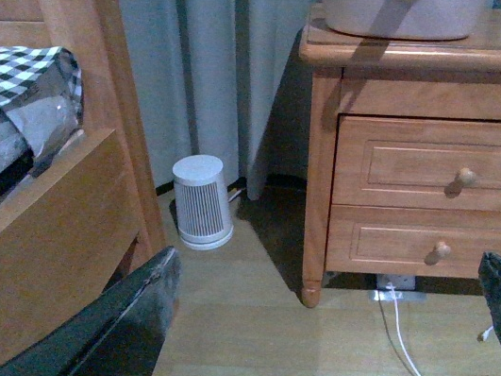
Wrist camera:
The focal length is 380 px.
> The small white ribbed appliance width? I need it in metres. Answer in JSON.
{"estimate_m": 0.126}
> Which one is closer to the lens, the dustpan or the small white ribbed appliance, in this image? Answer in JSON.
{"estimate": "dustpan"}
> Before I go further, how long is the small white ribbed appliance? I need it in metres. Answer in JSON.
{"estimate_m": 0.219}
